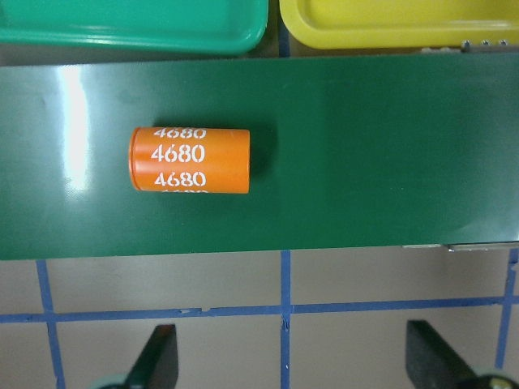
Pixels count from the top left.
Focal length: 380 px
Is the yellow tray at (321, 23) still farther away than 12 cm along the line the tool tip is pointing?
yes

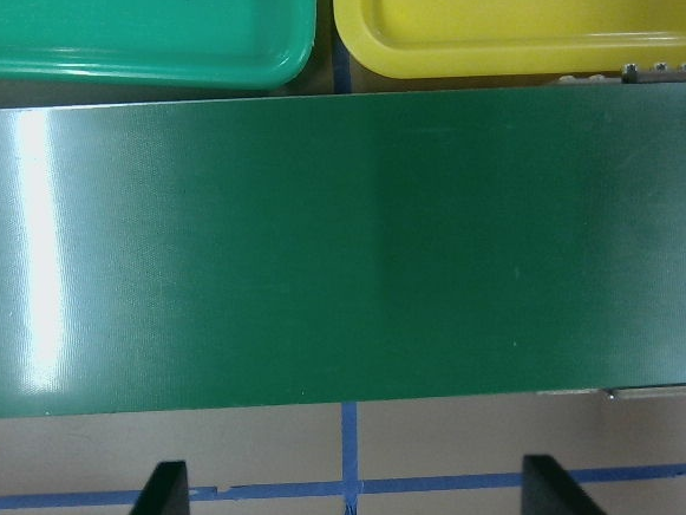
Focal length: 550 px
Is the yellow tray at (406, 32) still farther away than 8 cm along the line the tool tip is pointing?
yes

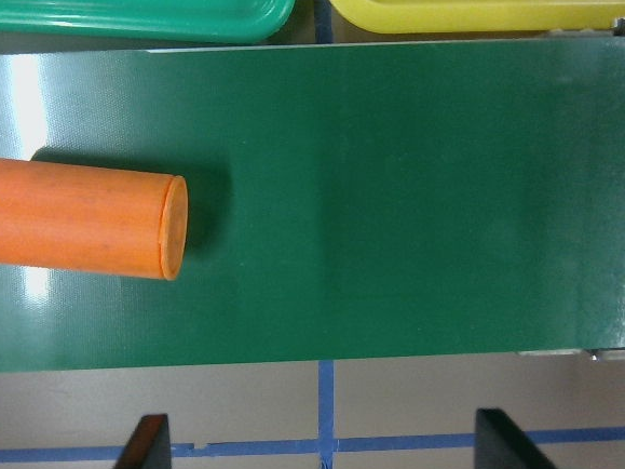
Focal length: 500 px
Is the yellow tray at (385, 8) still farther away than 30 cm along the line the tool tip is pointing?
no

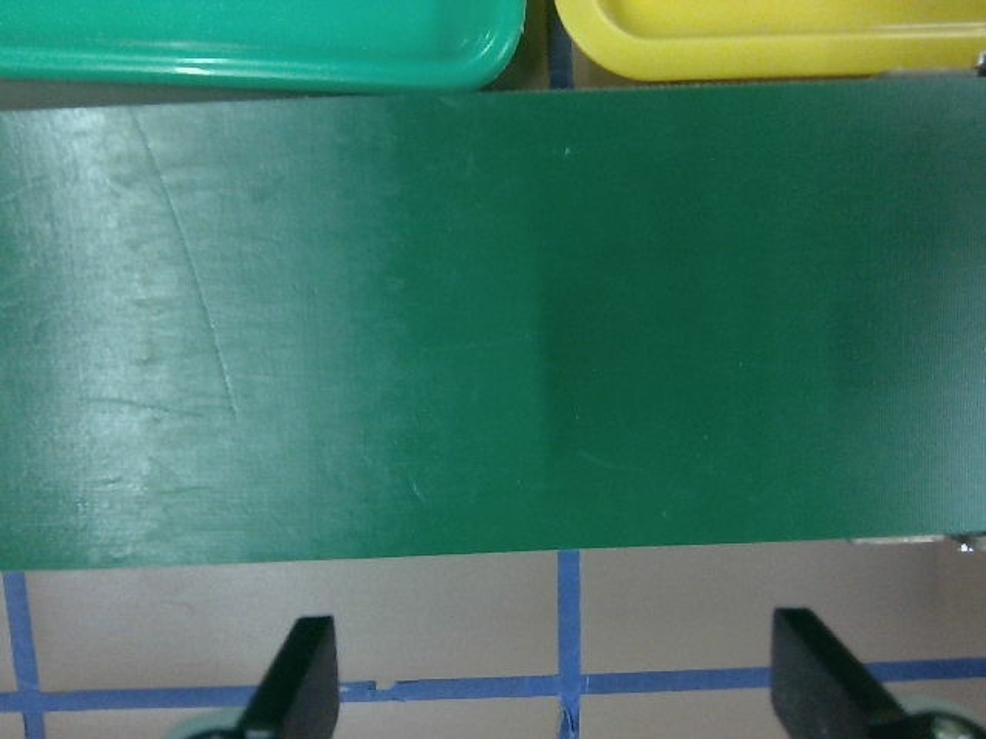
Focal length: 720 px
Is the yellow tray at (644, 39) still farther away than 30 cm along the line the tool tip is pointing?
no

